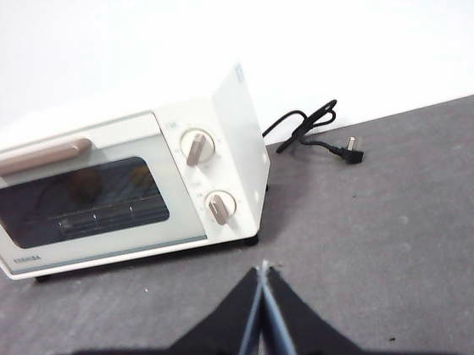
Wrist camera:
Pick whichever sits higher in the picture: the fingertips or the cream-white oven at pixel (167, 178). the cream-white oven at pixel (167, 178)
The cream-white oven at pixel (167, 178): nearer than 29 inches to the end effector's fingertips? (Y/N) Y
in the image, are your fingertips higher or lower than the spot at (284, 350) higher
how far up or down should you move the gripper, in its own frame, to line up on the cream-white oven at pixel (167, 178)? down 2.3 inches
